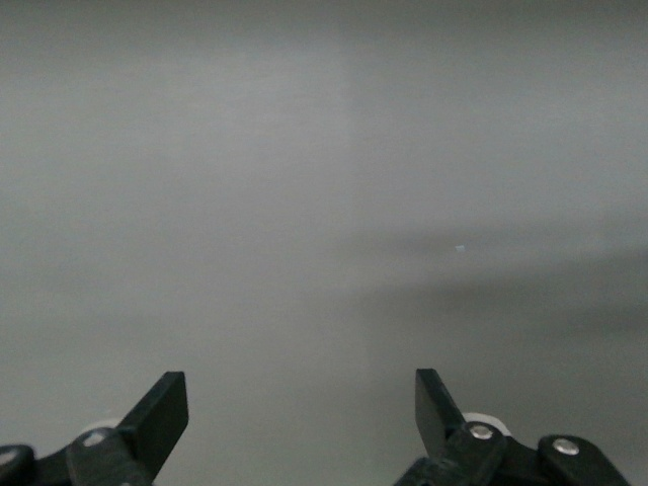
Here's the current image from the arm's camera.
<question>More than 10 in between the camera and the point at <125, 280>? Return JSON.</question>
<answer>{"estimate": true}</answer>
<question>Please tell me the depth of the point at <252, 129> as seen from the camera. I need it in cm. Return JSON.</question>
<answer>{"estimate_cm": 47.3}</answer>
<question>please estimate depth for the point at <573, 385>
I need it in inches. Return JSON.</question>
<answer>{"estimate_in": 20.6}</answer>
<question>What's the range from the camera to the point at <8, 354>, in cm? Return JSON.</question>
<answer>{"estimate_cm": 56.1}</answer>
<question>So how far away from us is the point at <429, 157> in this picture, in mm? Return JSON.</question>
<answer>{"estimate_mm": 468}</answer>
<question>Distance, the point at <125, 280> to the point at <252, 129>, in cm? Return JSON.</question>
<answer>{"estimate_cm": 26.7}</answer>
